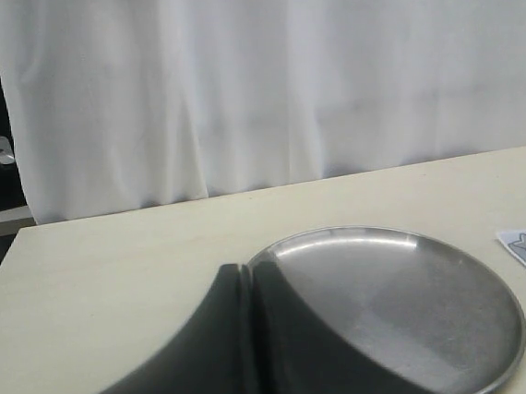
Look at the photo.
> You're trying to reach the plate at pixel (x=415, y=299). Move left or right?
Right, that's it.
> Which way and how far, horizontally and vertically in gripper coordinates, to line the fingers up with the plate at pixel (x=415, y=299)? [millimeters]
The gripper should go 155 millimeters right and 168 millimeters down.
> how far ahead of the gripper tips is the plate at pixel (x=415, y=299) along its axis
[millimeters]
Approximately 264 millimeters.
